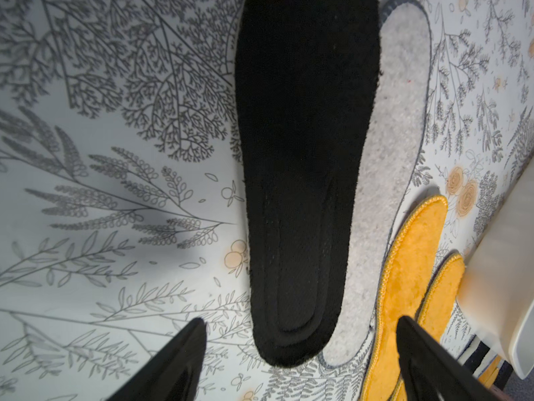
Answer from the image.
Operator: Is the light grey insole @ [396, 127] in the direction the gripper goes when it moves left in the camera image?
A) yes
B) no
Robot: B
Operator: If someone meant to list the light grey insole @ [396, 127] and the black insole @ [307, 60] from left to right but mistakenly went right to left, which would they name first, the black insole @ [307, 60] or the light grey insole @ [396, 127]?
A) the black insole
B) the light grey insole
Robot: B
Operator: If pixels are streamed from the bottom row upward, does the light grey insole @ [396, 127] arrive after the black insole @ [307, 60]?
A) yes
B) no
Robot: B
